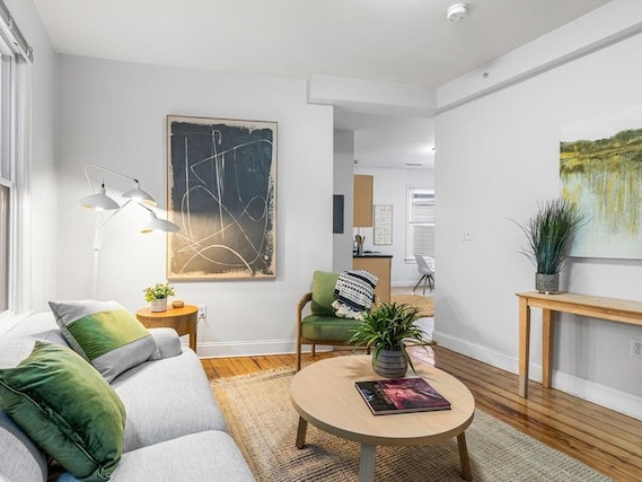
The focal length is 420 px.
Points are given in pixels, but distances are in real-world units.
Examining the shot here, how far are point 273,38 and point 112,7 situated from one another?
42.5 inches

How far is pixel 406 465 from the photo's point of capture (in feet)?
6.66

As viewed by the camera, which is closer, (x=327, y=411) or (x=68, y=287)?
(x=327, y=411)

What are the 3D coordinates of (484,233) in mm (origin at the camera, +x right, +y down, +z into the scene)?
(1453, -70, 3756)

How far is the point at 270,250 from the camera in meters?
3.87

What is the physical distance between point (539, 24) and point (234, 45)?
2212mm

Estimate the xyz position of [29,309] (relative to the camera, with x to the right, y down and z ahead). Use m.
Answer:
(-1.79, 0.42, 2.61)

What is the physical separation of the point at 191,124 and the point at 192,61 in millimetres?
520

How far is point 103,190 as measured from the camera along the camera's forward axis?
9.24 feet

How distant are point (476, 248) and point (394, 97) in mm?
1634

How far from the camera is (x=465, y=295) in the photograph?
13.1ft

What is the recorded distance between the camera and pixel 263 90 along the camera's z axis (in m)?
3.90

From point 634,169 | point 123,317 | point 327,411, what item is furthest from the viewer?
point 634,169

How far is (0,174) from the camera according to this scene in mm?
2367

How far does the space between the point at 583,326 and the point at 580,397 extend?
0.49m

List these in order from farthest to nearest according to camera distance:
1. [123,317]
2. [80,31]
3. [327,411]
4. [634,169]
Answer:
[80,31] → [634,169] → [123,317] → [327,411]

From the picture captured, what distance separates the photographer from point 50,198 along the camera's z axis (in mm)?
3213

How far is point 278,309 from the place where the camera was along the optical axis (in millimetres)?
3955

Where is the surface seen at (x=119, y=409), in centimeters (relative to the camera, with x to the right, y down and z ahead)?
(-65, 54, 137)

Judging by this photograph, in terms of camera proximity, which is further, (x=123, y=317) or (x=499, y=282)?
(x=499, y=282)

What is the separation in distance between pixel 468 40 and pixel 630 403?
269cm

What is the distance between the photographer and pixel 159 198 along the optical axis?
144 inches
